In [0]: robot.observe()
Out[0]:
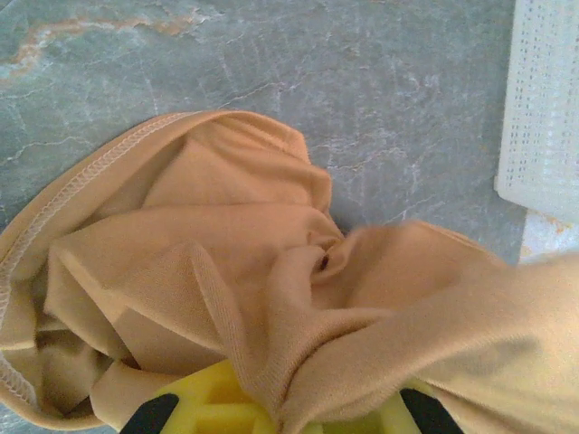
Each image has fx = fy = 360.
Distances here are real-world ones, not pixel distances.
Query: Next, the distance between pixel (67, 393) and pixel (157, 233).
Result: Measured point to point, pixel (67, 393) and pixel (157, 233) are 8.2 centimetres apart.
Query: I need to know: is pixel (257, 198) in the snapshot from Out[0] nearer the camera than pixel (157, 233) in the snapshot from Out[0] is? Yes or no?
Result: no
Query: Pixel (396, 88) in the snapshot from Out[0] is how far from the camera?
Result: The camera sees pixel (396, 88) in the snapshot from Out[0] at a depth of 29.9 centimetres.
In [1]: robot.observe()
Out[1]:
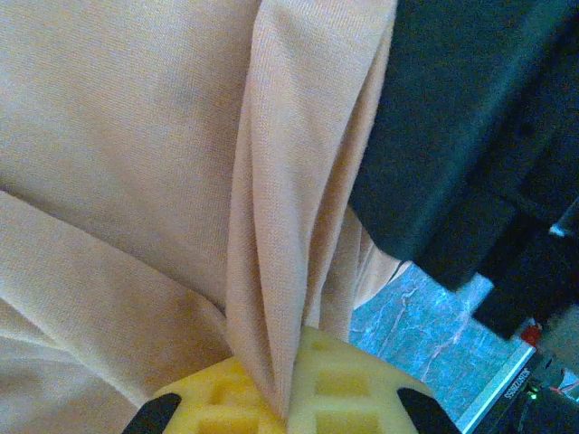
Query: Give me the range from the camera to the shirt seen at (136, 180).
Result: In this image, the depth of the shirt seen at (136, 180) is roughly 10.4 centimetres.
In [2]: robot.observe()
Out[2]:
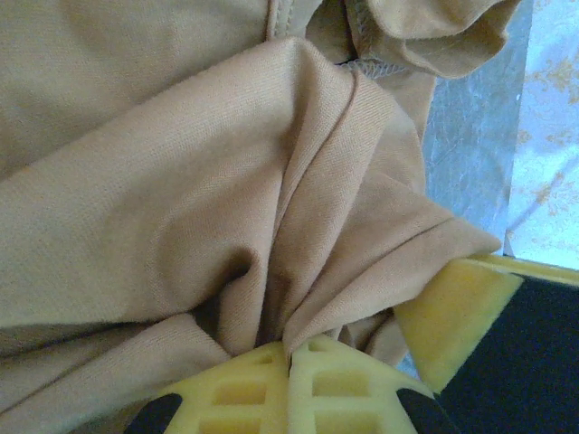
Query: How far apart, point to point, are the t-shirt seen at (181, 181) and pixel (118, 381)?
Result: The real-world distance between the t-shirt seen at (181, 181) and pixel (118, 381) is approximately 3.9 centimetres.
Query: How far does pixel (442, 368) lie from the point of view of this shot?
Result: Looking through the camera, pixel (442, 368) is about 8.3 centimetres away.
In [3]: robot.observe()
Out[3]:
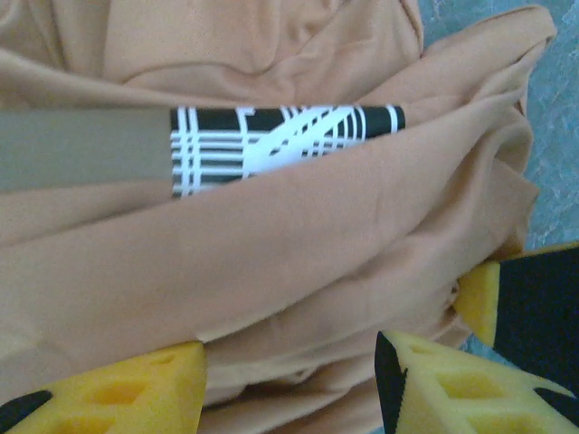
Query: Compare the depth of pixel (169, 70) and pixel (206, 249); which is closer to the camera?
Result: Weighing pixel (169, 70) against pixel (206, 249) for camera distance, the nearer is pixel (206, 249).
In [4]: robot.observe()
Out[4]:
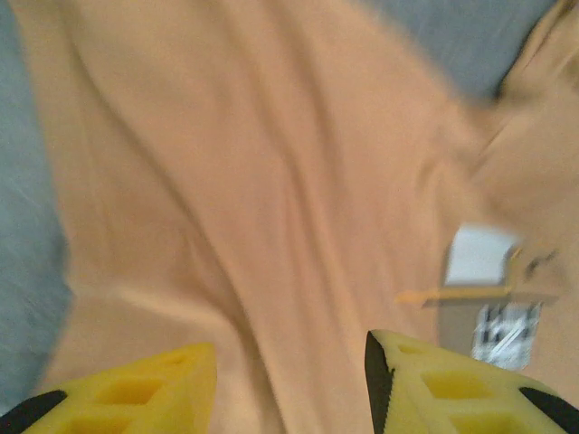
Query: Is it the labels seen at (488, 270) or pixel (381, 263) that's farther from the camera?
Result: In terms of distance to the camera, between the labels seen at (488, 270) and pixel (381, 263) the larger belongs to the labels seen at (488, 270).
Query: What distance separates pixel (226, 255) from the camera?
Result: Pixel (226, 255) appears at a camera distance of 18.5 centimetres.
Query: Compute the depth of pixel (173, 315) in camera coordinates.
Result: Relative to the camera, pixel (173, 315) sits at a depth of 17.6 centimetres.
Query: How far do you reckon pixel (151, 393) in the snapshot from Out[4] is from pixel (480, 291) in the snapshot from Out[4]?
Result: The actual distance between pixel (151, 393) in the snapshot from Out[4] and pixel (480, 291) in the snapshot from Out[4] is close to 27.3 centimetres.
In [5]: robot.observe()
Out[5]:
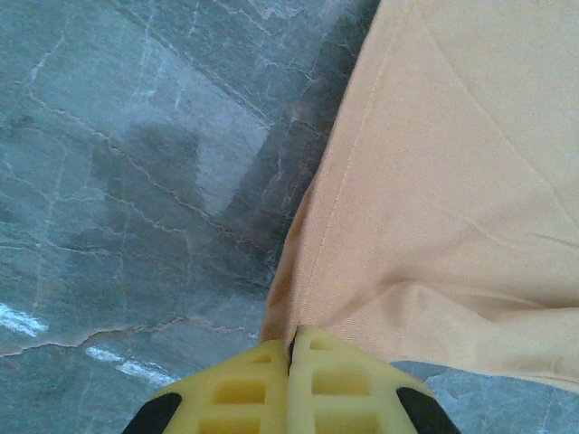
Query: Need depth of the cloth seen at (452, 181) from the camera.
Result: From the viewpoint of this photo, the cloth seen at (452, 181) is 15.3 centimetres away.
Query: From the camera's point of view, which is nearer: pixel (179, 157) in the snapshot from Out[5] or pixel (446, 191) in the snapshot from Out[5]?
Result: In the comparison between pixel (179, 157) in the snapshot from Out[5] and pixel (446, 191) in the snapshot from Out[5], the closer to the camera is pixel (179, 157) in the snapshot from Out[5].
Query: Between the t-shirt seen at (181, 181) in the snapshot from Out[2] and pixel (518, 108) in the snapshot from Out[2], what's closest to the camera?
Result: Comparing how far the t-shirt seen at (181, 181) in the snapshot from Out[2] and pixel (518, 108) in the snapshot from Out[2] are from the camera, the nearer is the t-shirt seen at (181, 181) in the snapshot from Out[2].
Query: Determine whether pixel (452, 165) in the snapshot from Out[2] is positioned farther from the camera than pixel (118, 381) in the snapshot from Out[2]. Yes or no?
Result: yes
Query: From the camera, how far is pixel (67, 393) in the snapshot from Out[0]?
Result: The camera depth at pixel (67, 393) in the snapshot from Out[0] is 15.5 centimetres.
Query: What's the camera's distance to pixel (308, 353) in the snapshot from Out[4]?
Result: Along the camera's viewing axis, pixel (308, 353) in the snapshot from Out[4] is 21.2 centimetres out.
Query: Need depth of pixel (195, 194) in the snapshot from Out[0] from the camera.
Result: Along the camera's viewing axis, pixel (195, 194) in the snapshot from Out[0] is 18.3 centimetres out.
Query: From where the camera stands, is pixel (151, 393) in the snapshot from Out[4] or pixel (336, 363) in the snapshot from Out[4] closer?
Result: Measured from the camera, the closer of pixel (151, 393) in the snapshot from Out[4] and pixel (336, 363) in the snapshot from Out[4] is pixel (151, 393) in the snapshot from Out[4].
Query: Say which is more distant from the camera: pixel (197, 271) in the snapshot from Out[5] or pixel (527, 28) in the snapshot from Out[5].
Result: Depth comparison of pixel (197, 271) in the snapshot from Out[5] and pixel (527, 28) in the snapshot from Out[5]: the farther is pixel (527, 28) in the snapshot from Out[5].
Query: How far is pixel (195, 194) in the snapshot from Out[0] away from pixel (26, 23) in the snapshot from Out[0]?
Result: The Euclidean distance from pixel (195, 194) in the snapshot from Out[0] to pixel (26, 23) in the snapshot from Out[0] measures 9.6 centimetres.
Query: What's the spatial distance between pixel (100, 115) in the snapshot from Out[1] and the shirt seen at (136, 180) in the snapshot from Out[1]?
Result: The Euclidean distance from pixel (100, 115) in the snapshot from Out[1] to the shirt seen at (136, 180) in the snapshot from Out[1] measures 2.0 centimetres.
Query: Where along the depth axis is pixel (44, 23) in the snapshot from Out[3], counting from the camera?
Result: The camera is separated from pixel (44, 23) in the snapshot from Out[3] by 10.6 centimetres.
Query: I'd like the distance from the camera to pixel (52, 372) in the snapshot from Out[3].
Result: The distance from the camera to pixel (52, 372) in the snapshot from Out[3] is 8.4 centimetres.
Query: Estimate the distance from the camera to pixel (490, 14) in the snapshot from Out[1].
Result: Pixel (490, 14) in the snapshot from Out[1] appears at a camera distance of 6.1 centimetres.
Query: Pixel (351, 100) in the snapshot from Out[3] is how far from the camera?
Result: The distance between the lens and pixel (351, 100) in the snapshot from Out[3] is 13.8 centimetres.
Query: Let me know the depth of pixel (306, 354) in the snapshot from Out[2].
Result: Pixel (306, 354) in the snapshot from Out[2] has a depth from the camera of 7.2 centimetres.
